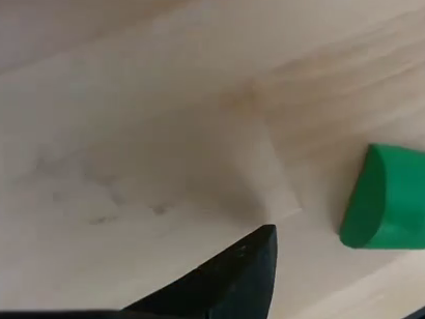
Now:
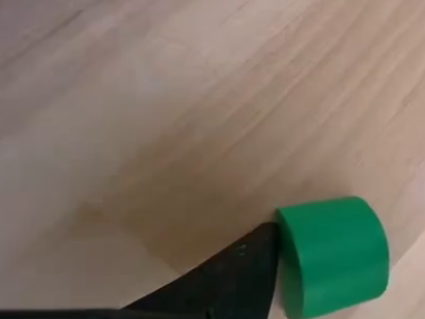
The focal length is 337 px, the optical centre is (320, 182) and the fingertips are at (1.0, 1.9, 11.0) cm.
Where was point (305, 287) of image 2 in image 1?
[383, 219]
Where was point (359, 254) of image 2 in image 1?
out of view
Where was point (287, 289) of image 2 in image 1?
[359, 216]
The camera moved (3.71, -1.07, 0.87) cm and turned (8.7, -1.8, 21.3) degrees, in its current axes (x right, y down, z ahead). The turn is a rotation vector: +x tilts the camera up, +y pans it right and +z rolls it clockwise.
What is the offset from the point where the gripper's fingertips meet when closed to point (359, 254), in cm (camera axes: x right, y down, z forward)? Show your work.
Match in image 1: out of view, so can't triangulate
Estimated depth: about 10.1 cm
Right of the camera = (x - centre x) * depth / focal length = (359 - 320) * 10.1 / 337 = 1.2 cm
Down from the camera = (y - centre y) * depth / focal length = (254 - 182) * 10.1 / 337 = 2.2 cm
From the fingertips = (right, down, depth) - fingertips = (1.2, 2.2, 10.1) - (1.0, 1.9, 11.0) = (0.2, 0.3, -0.9) cm
Between the fingers? yes
